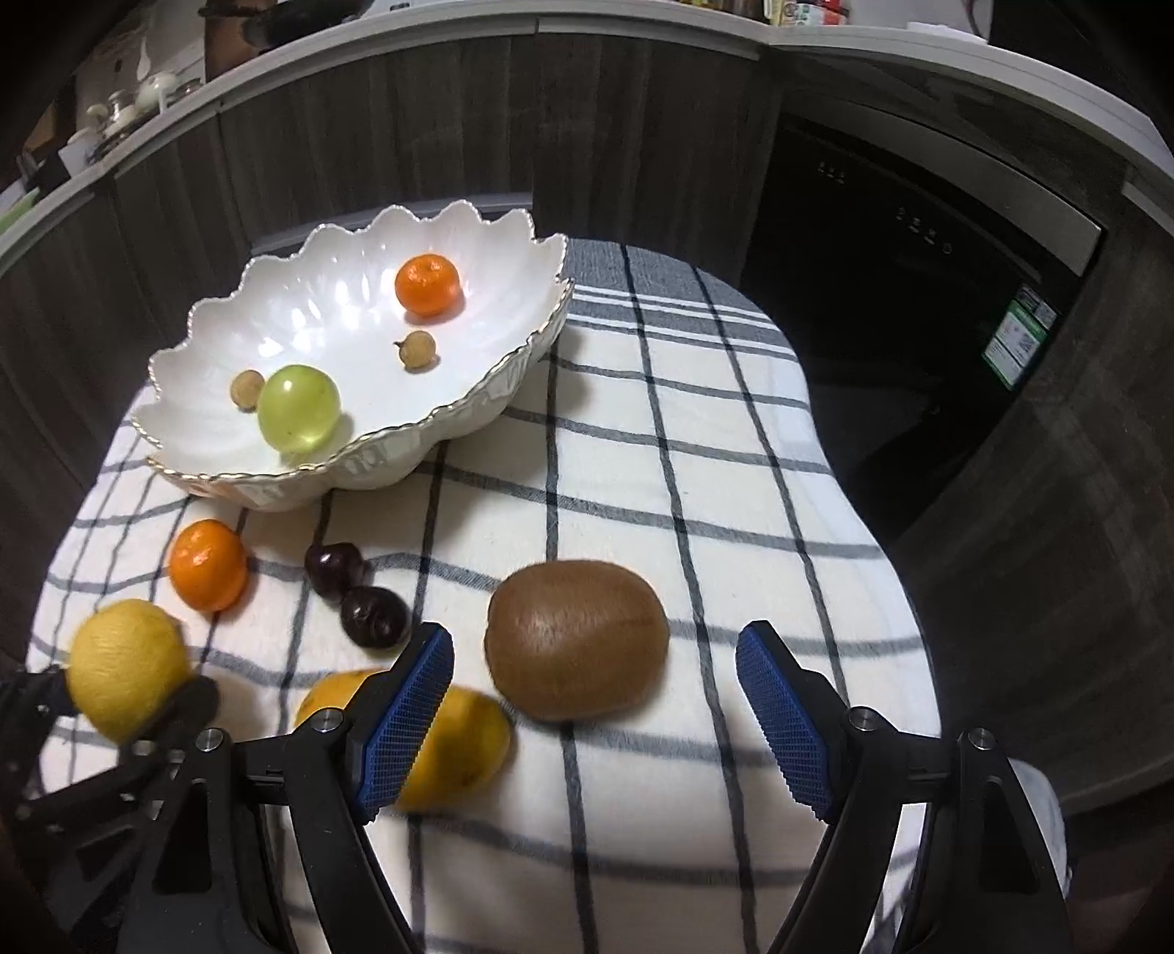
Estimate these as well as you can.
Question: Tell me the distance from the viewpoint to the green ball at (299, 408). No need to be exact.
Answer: The distance between the lens and the green ball at (299, 408) is 7 in.

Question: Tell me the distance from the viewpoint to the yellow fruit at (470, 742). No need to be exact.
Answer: The distance between the lens and the yellow fruit at (470, 742) is 5 in.

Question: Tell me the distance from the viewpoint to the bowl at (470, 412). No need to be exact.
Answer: The distance between the lens and the bowl at (470, 412) is 7 in.

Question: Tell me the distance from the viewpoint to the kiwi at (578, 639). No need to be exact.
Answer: The distance between the lens and the kiwi at (578, 639) is 5 in.

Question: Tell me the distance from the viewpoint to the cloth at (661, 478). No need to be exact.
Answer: The distance between the lens and the cloth at (661, 478) is 9 in.

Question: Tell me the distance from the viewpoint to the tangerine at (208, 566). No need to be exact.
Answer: The distance between the lens and the tangerine at (208, 566) is 6 in.

